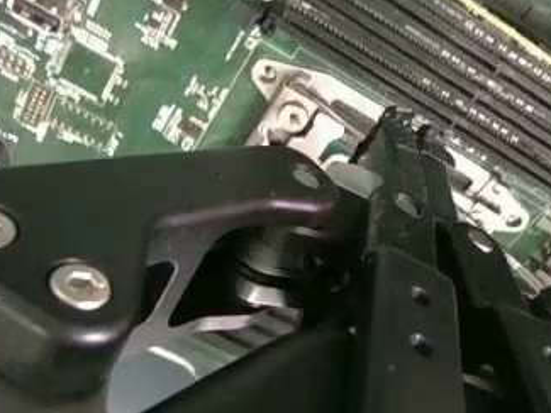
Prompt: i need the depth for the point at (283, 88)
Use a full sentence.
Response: Looking through the camera, the point at (283, 88) is about 195 mm away.

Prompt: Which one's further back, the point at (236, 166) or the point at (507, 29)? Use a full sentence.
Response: Of the point at (236, 166) and the point at (507, 29), the one farther from the camera is the point at (507, 29).

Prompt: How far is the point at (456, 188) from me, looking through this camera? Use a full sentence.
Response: Relative to the camera, the point at (456, 188) sits at a depth of 210 mm.

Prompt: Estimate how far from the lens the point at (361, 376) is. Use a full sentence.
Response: The range from the camera to the point at (361, 376) is 74 mm.

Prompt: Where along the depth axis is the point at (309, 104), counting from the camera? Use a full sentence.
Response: From where the picture was taken, the point at (309, 104) is about 197 mm away.

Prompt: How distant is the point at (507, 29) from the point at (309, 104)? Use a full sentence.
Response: The segment joining the point at (309, 104) and the point at (507, 29) has a length of 60 mm.

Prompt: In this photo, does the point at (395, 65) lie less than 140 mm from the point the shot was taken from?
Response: no

